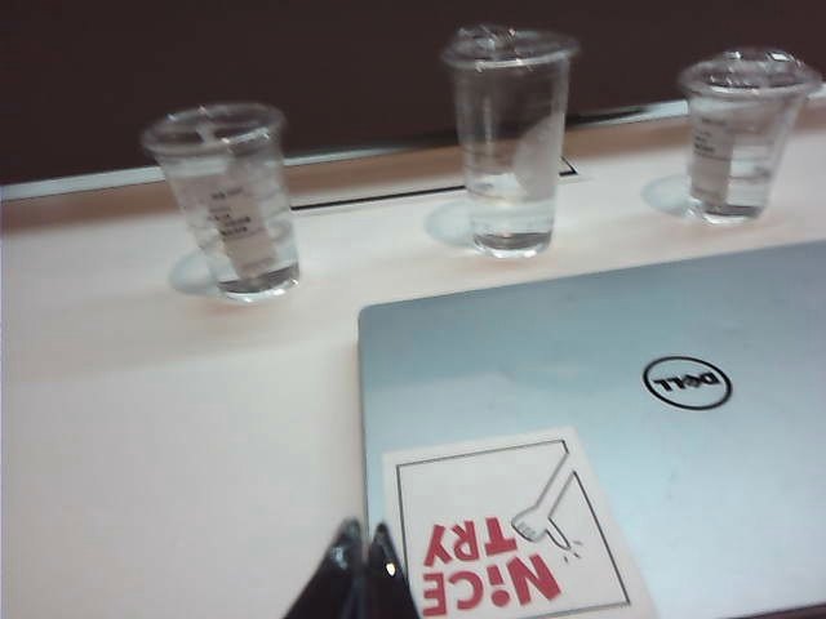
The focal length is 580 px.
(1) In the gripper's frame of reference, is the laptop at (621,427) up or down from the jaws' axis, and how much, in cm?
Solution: Move 10.0 cm down.
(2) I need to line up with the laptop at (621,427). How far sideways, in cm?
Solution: Should be 10.0 cm to the right.
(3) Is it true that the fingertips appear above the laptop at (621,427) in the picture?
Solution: No.
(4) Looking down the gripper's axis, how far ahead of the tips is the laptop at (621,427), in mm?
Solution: Estimated 149 mm.
